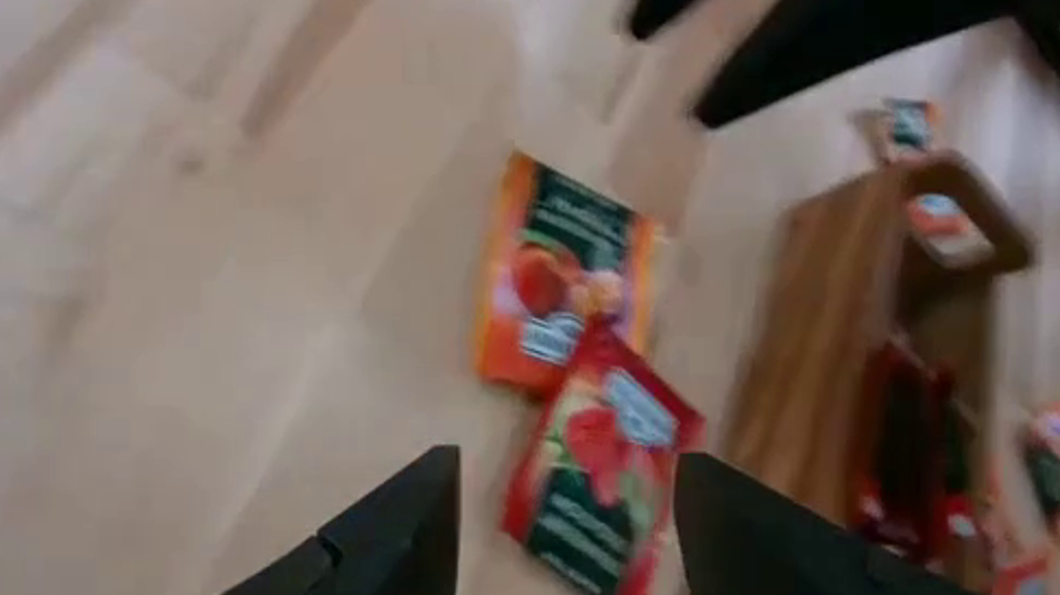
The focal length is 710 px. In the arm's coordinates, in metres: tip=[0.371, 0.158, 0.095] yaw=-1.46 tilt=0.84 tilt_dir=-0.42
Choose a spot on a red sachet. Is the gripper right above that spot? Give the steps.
Red sachet: at (596, 471)
Where the gripper would land: (387, 540)
Offset right in the image ≈ 0.063 m
Offset up in the image ≈ 0.023 m
Image right, in the arm's axes = (cos(yaw), sin(yaw)) = (cos(-1.46), sin(-1.46)) = (0.111, -0.994)
Image up, in the arm's axes = (-sin(yaw), cos(yaw)) = (0.994, 0.111)
Move = offset right · image right + offset up · image up = 0.063 · (0.111, -0.994) + 0.023 · (0.994, 0.111) = (0.030, -0.060) m
Target = tip + move = (0.371, 0.158) + (0.030, -0.060) = (0.401, 0.098) m
Length of the move = √(0.030² + (-0.060)²) = 0.067 m
Lined up (within 0.02 m)? 0.067 ≥ 0.02, so no
